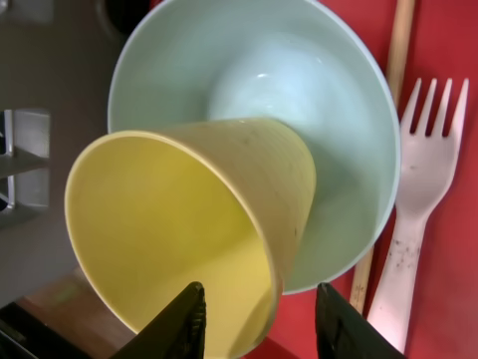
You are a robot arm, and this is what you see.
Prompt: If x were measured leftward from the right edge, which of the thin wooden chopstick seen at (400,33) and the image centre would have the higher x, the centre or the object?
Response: the centre

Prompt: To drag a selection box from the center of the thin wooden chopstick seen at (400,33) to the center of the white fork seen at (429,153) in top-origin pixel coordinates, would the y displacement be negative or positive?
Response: positive

